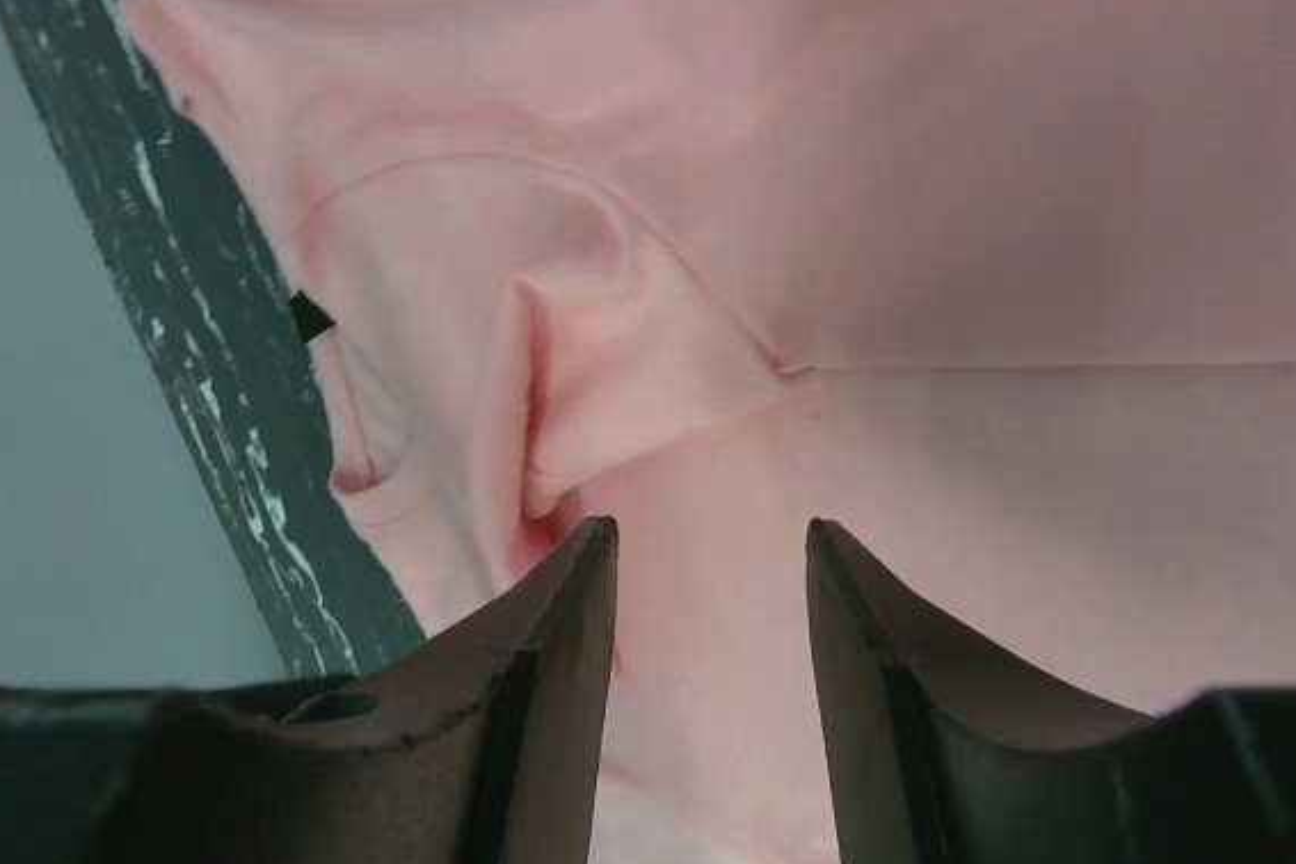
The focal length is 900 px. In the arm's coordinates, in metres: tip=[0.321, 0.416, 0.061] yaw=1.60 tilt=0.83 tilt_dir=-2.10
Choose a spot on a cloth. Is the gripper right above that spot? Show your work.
Cloth: pixel (1077, 142)
Going straight down, the gripper lands at: (847, 456)
Offset right in the image: about 0.036 m
Offset up in the image: about 0.064 m
Image right, in the arm's axes = (cos(yaw), sin(yaw)) = (cos(1.60), sin(1.60)) = (-0.029, 1.000)
Image up, in the arm's axes = (-sin(yaw), cos(yaw)) = (-1.000, -0.029)
Move = offset right * image right + offset up * image up = 0.036 * (-0.029, 1.000) + 0.064 * (-1.000, -0.029) = (-0.065, 0.034) m
Target = tip + move = (0.321, 0.416) + (-0.065, 0.034) = (0.256, 0.450) m
Distance to move = sqrt((-0.065)^2 + 0.034^2) = 0.073 m
Lined up (within 0.02 m)? 0.073 >= 0.02, so no
